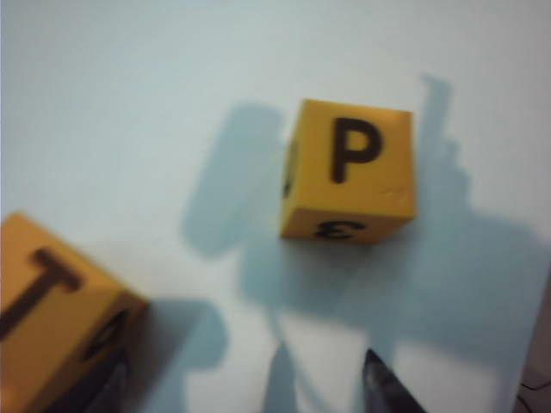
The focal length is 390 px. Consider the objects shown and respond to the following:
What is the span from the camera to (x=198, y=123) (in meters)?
0.21

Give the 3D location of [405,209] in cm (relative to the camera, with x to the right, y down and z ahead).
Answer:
(5.0, 0.1, 15.9)

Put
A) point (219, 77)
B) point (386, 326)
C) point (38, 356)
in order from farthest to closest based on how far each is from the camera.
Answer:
point (219, 77)
point (386, 326)
point (38, 356)

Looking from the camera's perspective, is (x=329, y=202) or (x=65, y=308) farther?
(x=329, y=202)

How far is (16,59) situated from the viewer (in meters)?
0.21

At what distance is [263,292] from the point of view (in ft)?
0.62

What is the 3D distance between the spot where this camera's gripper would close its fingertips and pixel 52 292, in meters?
0.08

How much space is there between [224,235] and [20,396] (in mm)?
102

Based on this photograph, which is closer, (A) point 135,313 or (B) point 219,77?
(A) point 135,313

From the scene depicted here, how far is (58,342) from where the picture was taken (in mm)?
126

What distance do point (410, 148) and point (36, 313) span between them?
0.15 meters

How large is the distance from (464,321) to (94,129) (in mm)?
214

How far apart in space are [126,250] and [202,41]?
0.13m

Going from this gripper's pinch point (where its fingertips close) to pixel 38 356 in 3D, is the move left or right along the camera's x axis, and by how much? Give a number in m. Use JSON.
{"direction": "left", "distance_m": 0.068}

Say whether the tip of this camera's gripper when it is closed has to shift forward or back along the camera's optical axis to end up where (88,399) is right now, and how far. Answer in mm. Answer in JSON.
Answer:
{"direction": "back", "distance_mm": 18}

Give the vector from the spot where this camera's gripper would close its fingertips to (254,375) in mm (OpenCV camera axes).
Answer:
(-4, 37, 81)

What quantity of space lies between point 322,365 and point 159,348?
0.07 meters

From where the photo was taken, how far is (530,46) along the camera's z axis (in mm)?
264

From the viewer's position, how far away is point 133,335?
0.574 ft

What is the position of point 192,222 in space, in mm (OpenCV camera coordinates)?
(-45, 7, 196)

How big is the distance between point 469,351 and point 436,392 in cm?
2.7

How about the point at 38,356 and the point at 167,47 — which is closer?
the point at 38,356

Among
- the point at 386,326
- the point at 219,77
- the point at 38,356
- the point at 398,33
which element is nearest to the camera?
the point at 38,356

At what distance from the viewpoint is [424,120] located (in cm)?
23.4

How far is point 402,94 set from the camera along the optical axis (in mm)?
238

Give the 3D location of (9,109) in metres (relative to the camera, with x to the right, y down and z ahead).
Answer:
(-0.142, -0.051, 0.203)

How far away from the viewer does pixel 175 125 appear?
0.21 metres
